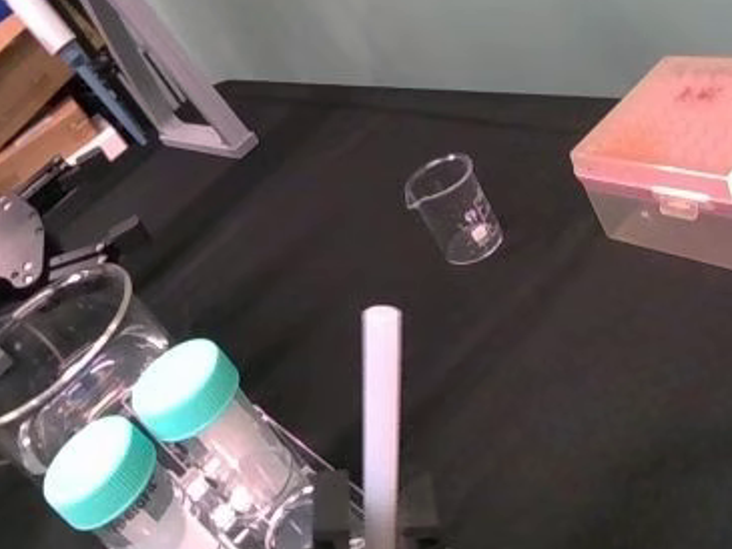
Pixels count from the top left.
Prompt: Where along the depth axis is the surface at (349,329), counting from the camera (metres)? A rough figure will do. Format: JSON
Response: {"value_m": 0.45}

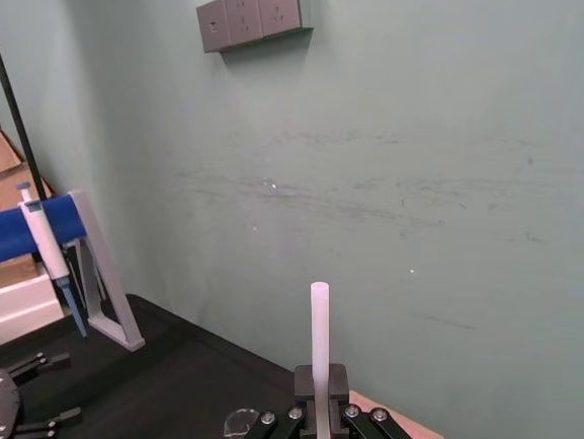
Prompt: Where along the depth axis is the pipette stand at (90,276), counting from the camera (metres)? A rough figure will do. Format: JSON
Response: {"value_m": 0.73}

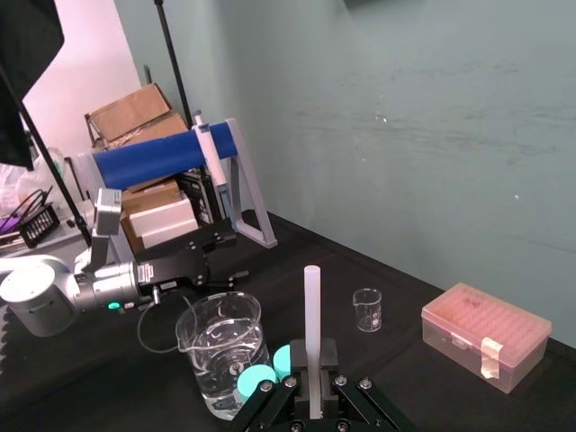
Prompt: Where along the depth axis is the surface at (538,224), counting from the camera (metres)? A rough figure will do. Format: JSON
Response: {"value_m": 0.67}

